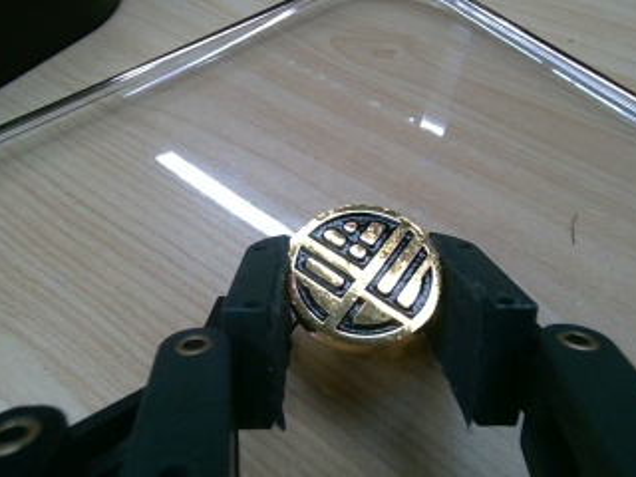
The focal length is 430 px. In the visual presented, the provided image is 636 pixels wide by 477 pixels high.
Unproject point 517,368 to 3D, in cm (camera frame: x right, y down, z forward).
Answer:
(3.3, 2.2, 7.2)

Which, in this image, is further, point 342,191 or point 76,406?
point 342,191

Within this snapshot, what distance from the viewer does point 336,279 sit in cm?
8.8

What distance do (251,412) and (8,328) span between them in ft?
0.283

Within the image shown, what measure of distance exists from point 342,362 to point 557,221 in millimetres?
78

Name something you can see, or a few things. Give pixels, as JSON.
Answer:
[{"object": "clear glass lid", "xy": [199, 120]}]

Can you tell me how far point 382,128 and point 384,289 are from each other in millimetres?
84

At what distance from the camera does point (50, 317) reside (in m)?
0.119

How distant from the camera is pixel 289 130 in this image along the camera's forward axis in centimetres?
15.5

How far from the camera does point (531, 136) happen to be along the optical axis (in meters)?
0.148

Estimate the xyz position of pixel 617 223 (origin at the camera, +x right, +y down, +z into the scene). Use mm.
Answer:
(90, -4, 128)

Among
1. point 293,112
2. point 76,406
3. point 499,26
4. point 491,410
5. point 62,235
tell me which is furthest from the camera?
point 499,26

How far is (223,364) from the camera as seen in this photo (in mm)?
63

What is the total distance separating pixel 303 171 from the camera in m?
0.144

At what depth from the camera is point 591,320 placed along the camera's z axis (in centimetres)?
11.2

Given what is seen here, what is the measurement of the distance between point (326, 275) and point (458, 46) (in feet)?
0.445

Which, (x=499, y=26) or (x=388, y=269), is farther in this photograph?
(x=499, y=26)

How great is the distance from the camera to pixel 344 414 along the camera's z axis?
102mm
